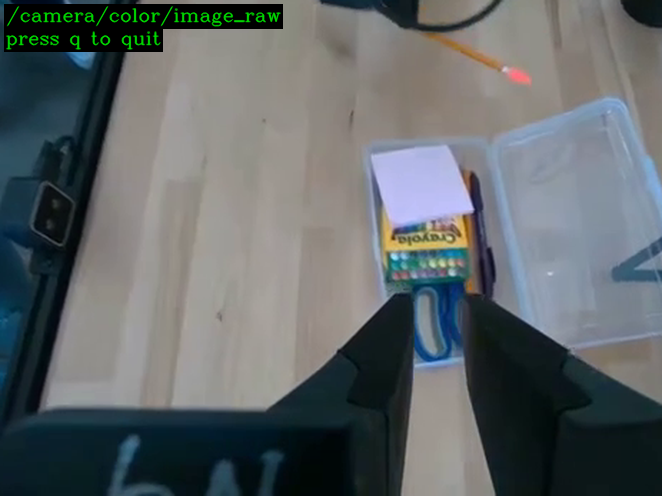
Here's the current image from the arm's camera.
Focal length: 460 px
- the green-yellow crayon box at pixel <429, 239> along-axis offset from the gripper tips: 282 mm
